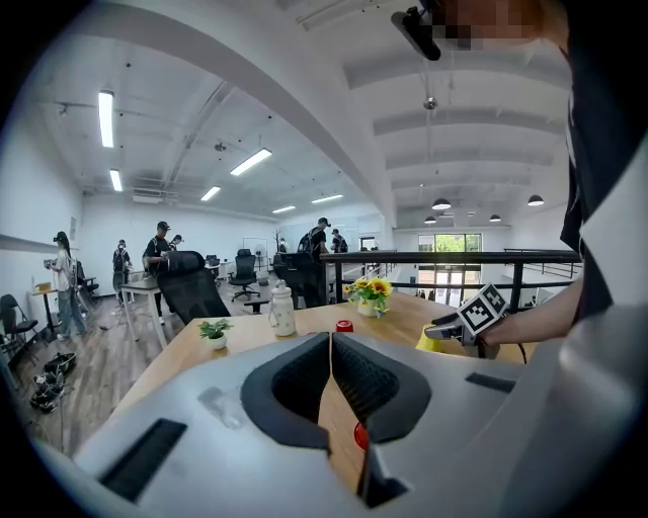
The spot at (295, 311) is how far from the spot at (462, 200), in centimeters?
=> 685.4 centimeters.
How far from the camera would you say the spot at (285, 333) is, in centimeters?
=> 48.6 centimeters.
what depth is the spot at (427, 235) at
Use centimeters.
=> 522.8 centimeters.
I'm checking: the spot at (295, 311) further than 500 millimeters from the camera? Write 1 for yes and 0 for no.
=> 1
